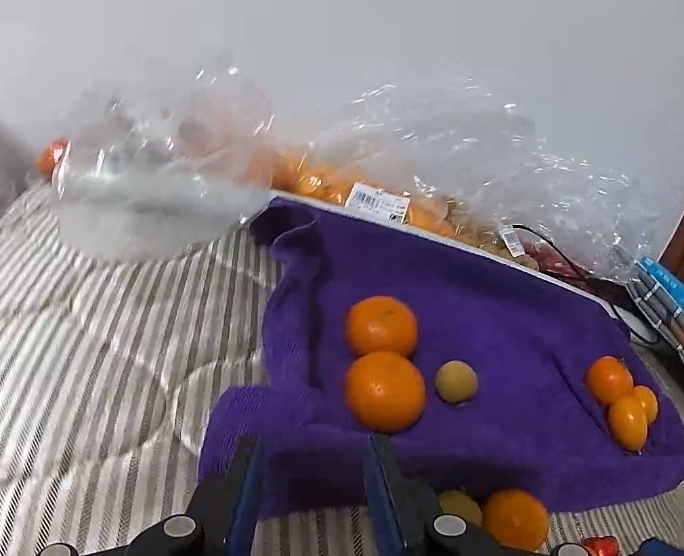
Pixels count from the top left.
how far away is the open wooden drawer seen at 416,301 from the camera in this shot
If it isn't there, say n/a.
n/a
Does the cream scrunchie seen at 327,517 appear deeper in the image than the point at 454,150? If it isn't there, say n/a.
n/a
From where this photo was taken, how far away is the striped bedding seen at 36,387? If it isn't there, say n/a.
About 0.152 m.
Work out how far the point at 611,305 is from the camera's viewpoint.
About 0.426 m.
